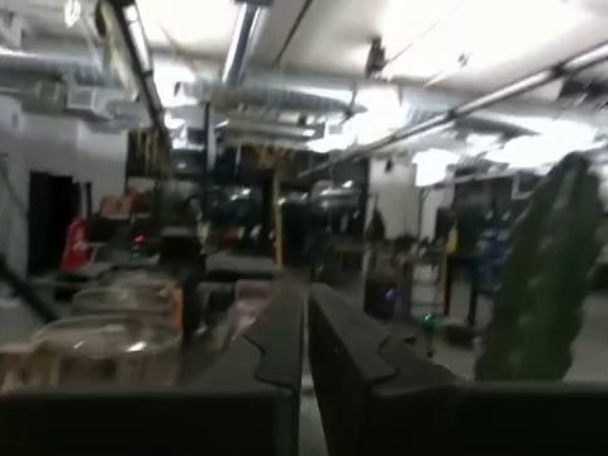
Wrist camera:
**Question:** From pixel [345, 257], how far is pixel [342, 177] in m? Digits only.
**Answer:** 1.09

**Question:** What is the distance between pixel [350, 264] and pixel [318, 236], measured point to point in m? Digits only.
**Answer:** 0.57

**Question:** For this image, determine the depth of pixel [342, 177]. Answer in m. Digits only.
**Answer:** 5.69

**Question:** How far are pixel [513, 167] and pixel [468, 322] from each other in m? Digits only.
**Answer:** 2.11

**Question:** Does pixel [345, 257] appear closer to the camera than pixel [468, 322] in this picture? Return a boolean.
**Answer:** False

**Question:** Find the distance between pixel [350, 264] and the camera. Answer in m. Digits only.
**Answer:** 5.64

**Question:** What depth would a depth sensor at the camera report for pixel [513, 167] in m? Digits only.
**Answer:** 5.49

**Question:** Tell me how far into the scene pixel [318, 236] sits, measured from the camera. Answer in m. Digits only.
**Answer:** 5.66

